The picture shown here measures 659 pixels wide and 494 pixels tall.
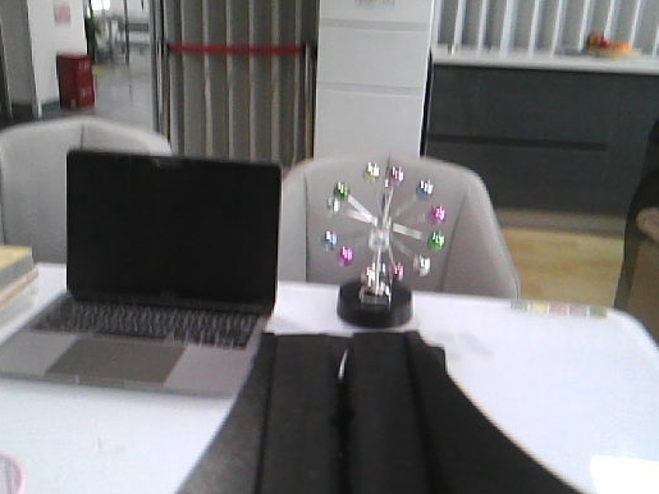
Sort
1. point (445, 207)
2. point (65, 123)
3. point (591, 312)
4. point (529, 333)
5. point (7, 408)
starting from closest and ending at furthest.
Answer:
1. point (7, 408)
2. point (529, 333)
3. point (591, 312)
4. point (445, 207)
5. point (65, 123)

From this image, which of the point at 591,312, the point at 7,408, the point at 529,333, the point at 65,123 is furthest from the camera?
the point at 65,123

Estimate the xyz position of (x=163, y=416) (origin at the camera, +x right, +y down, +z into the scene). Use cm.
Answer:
(-17.3, 17.6, 67.1)

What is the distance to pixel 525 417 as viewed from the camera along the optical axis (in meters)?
0.69

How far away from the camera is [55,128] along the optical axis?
1265 mm

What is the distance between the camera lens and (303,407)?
0.312 feet

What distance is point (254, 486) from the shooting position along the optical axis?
0.256 ft

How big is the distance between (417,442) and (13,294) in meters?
0.90

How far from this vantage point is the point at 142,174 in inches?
33.93

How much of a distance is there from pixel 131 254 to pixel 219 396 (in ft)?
0.95

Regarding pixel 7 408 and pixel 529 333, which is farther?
pixel 529 333

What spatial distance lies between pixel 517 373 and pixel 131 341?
1.544 ft

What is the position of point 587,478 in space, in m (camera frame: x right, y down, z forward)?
(0.243, 0.216, 0.612)

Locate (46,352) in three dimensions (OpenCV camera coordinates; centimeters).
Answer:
(-33.1, 12.3, 75.2)

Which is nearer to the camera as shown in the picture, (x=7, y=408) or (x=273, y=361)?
(x=273, y=361)

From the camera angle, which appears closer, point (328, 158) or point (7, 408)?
point (7, 408)

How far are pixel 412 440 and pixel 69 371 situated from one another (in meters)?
0.71

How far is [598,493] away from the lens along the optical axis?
595 millimetres

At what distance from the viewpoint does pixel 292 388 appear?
0.326 ft

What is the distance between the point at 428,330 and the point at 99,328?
16.74 inches

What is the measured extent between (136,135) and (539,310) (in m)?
0.84

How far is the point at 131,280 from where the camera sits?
0.90 meters

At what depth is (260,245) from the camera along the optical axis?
0.86 metres
